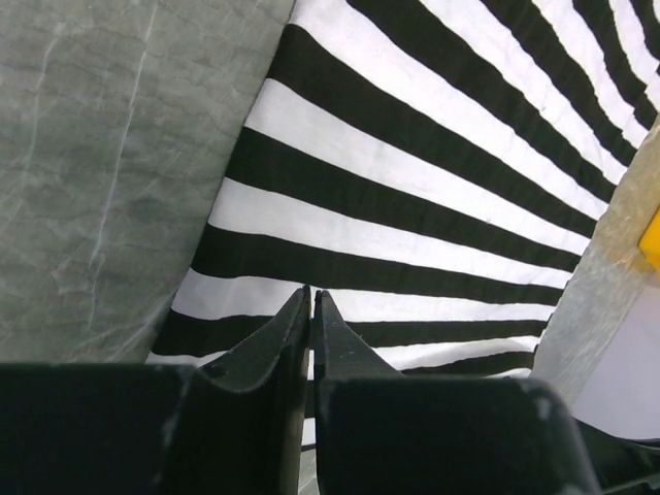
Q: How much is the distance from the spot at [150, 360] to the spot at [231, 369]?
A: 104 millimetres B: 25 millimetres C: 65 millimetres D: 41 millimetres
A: A
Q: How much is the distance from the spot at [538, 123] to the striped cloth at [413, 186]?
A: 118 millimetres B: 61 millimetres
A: A
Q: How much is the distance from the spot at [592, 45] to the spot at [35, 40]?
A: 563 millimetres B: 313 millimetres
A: B
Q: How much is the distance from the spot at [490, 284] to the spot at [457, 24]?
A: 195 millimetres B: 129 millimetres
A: A
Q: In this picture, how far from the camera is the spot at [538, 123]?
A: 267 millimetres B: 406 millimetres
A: A
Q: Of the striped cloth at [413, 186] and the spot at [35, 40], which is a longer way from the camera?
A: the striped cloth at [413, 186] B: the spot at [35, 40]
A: A
